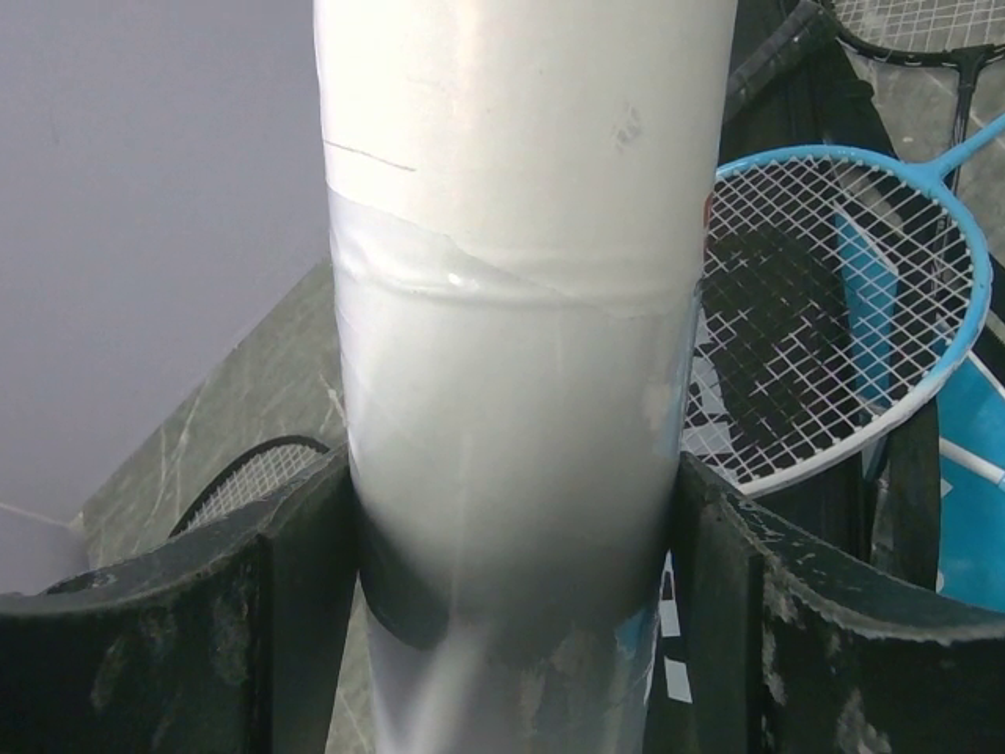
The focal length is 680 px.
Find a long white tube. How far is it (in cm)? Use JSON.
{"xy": [523, 110], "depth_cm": 8.1}
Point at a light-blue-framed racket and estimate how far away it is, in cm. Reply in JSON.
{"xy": [820, 244], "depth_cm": 35.6}
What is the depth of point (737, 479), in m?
0.321
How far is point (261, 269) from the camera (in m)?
0.614
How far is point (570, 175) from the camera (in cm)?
8.4
